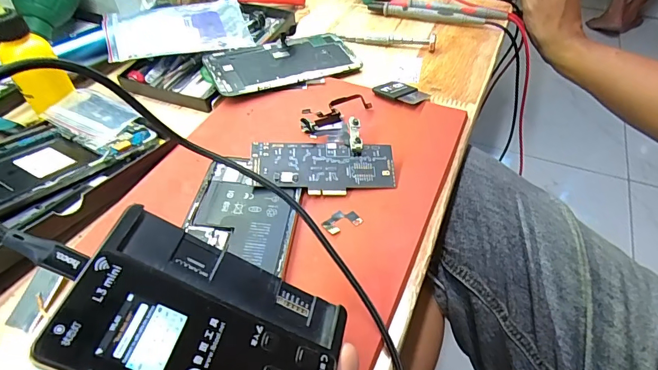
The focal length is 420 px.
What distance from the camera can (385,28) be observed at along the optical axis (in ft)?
1.515

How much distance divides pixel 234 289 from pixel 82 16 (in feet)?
1.547

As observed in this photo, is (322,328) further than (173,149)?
No

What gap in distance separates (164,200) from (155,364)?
0.156 metres

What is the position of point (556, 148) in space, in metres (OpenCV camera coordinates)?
(0.901, -0.143, 1.651)

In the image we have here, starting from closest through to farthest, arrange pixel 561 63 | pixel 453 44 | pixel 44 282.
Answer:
pixel 44 282, pixel 453 44, pixel 561 63

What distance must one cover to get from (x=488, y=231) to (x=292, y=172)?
0.581 feet

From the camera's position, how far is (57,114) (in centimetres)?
32.6

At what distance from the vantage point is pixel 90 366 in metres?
0.135

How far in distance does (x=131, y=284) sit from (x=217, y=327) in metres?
0.036

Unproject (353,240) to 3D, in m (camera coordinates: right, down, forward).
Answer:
(0.015, 0.035, 0.260)

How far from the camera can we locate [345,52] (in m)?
0.411

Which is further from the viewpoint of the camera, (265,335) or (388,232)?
(388,232)

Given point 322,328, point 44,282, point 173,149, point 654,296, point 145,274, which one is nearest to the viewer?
point 145,274

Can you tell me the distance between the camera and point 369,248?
256 millimetres

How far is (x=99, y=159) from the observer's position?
296mm

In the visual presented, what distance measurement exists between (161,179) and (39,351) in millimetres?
178

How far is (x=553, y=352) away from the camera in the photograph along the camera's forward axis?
342mm

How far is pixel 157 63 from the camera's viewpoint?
15.11 inches

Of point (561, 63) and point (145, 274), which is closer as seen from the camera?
point (145, 274)

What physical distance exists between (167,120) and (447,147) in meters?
0.247

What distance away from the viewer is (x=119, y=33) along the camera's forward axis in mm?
417

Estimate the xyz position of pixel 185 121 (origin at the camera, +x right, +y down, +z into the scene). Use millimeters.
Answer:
(-127, -56, 370)
